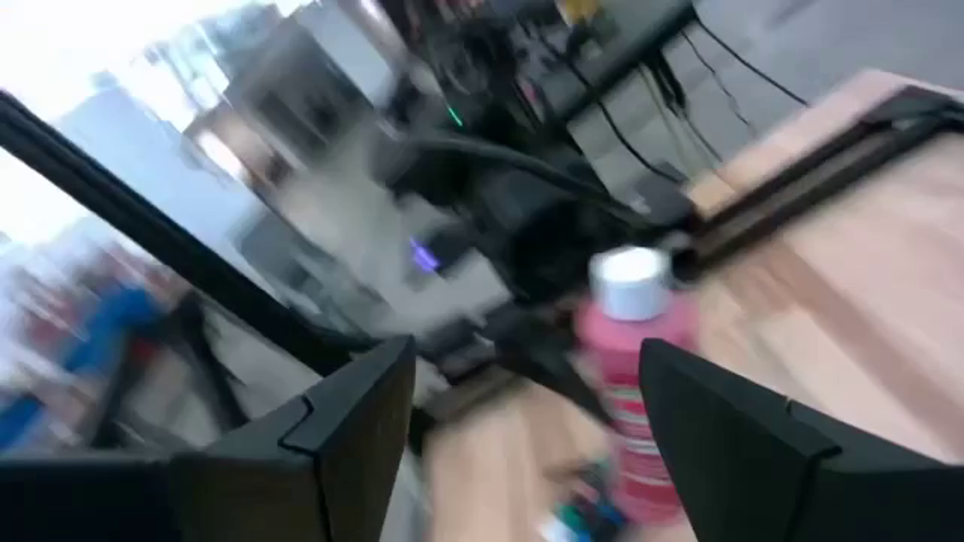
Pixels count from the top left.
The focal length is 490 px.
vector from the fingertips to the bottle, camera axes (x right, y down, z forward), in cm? (5.5, -0.3, 9.9)
